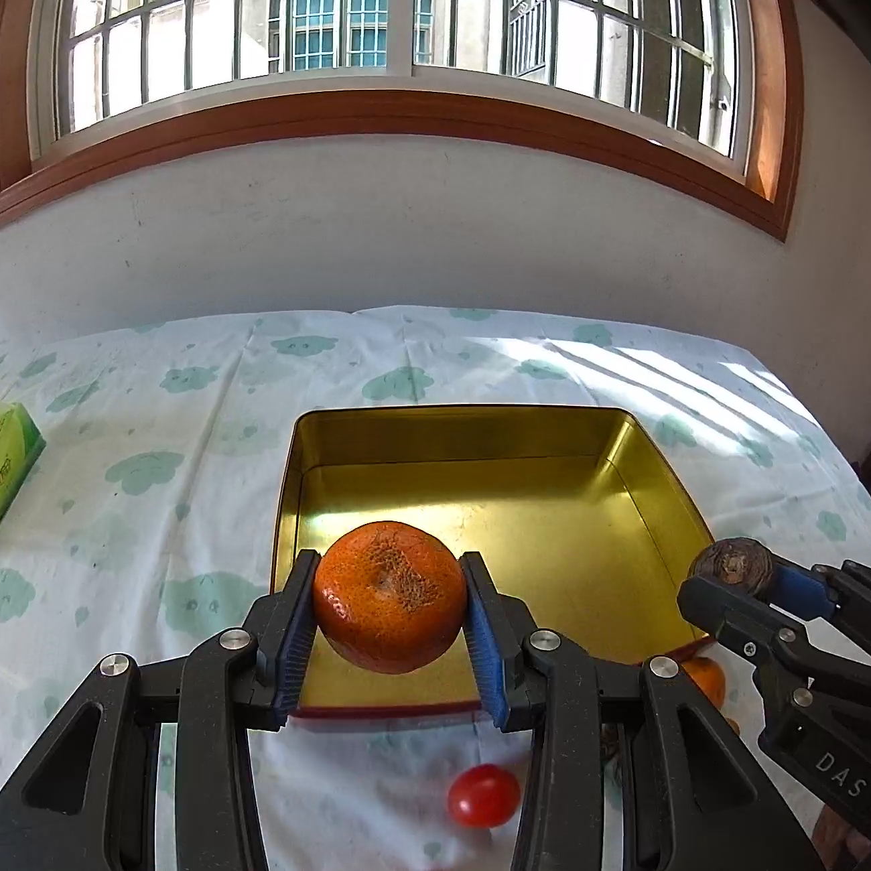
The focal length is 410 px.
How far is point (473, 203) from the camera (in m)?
0.49
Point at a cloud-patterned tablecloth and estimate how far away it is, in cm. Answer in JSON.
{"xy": [117, 536], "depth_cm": 23.1}
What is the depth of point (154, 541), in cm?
23.1
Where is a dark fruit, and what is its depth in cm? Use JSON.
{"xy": [730, 563], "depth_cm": 11.6}
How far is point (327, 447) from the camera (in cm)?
27.5
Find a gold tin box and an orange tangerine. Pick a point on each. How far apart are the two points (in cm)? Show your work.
Gold tin box: pixel (641, 469), depth ≈ 24.6 cm
Orange tangerine: pixel (389, 595), depth ≈ 9.1 cm
Gap across the image ≈ 17.5 cm
Depth gap = 24.6 − 9.1 = 15.5 cm
Total distance = √(gap across the image² + depth gap²) = √(17.5² + 15.5²) = 23.4 cm
